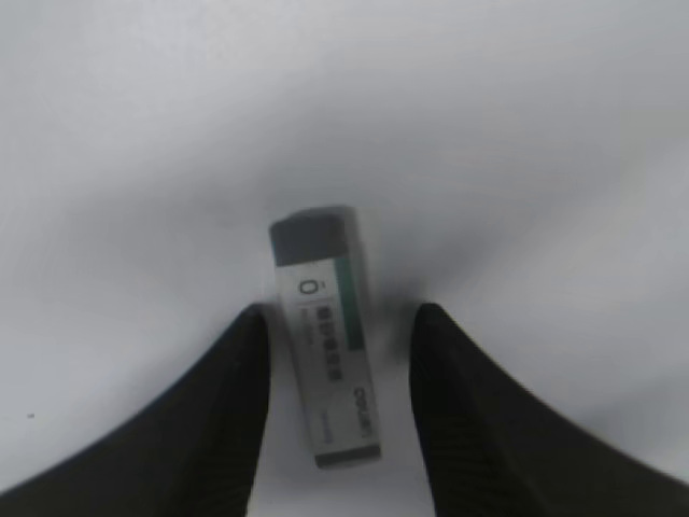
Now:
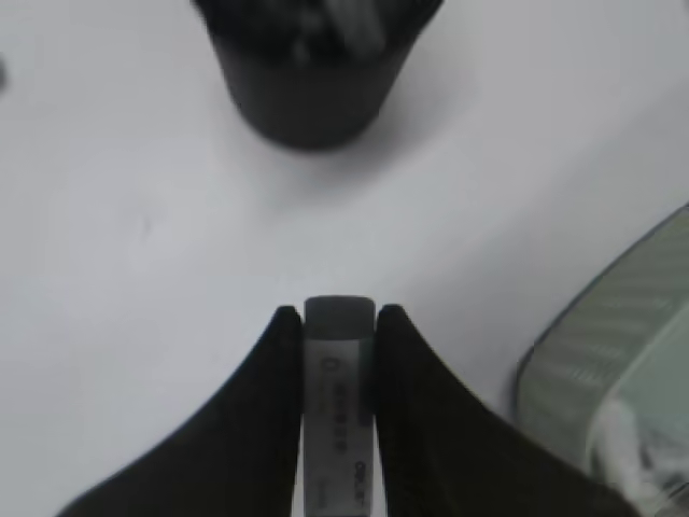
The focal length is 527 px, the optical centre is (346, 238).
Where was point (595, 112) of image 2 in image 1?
out of view
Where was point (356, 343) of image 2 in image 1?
moved
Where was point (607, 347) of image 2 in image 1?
out of view
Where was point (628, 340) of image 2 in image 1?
out of view
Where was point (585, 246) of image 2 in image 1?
out of view
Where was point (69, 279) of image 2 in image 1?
out of view
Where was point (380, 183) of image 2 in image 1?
out of view
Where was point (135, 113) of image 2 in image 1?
out of view
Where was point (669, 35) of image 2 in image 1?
out of view
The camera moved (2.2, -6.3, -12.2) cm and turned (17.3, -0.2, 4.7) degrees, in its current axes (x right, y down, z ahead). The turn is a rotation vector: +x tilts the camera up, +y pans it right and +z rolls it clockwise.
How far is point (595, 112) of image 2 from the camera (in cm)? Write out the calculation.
In image 1: out of view, so can't triangulate
Estimated depth ≈ 23.8 cm
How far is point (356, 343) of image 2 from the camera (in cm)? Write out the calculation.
In image 1: it moved, so can't triangulate
Estimated depth ≈ 10.5 cm
